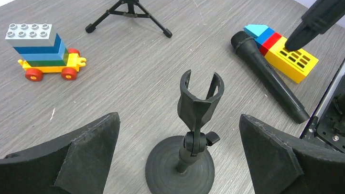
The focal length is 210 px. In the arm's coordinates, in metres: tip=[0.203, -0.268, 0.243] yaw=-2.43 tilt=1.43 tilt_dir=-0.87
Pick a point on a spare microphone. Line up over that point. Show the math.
Spare microphone: pixel (267, 75)
Where the gripper would land: (168, 175)
Error right in the picture ~ 0.198 m
Error up in the picture ~ 0.194 m
Picture right, in the arm's axes = (cos(yaw), sin(yaw)) = (cos(-2.43), sin(-2.43)) = (-0.757, -0.653)
Picture up, in the arm's axes = (-sin(yaw), cos(yaw)) = (0.653, -0.757)
Move = error right * picture right + error up * picture up = 0.198 * (-0.757, -0.653) + 0.194 * (0.653, -0.757) = (-0.023, -0.276) m
Goal = tip + move = (0.203, -0.268) + (-0.023, -0.276) = (0.180, -0.544) m
Length of the move = sqrt((-0.023)**2 + (-0.276)**2) = 0.277 m
Lined up before moving (within 0.02 m)? 0.277 >= 0.02, so no
